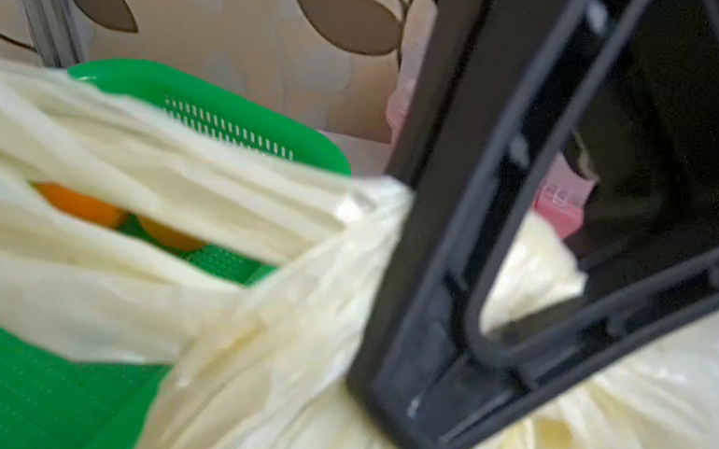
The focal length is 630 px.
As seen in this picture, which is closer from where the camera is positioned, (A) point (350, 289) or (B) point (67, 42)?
(A) point (350, 289)

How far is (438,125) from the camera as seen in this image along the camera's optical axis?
8.4 centimetres

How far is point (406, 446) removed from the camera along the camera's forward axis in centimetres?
7.2

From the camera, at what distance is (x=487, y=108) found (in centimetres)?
7.7

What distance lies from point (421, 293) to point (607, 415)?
0.128ft

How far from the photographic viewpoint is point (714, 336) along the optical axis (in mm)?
96

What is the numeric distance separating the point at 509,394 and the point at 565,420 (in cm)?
1.6

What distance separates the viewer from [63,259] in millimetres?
78

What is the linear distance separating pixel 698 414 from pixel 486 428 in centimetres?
4.2

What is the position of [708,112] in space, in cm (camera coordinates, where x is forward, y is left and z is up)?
(9.2, -5.1, 1.5)

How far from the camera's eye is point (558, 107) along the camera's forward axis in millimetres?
79

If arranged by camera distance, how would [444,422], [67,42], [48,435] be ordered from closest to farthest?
[444,422] < [48,435] < [67,42]

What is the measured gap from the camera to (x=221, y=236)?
0.258ft

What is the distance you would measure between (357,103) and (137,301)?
65.1 centimetres

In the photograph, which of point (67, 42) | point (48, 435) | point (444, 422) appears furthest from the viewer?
point (67, 42)

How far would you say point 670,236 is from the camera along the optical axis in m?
0.092

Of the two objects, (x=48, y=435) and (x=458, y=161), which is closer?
(x=458, y=161)

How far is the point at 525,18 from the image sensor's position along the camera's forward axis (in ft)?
0.260

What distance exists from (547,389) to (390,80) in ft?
2.068

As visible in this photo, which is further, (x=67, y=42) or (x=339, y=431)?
(x=67, y=42)

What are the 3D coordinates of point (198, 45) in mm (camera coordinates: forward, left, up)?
(727, 175, 177)

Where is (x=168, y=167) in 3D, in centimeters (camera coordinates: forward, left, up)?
(7.8, 2.3, 0.6)
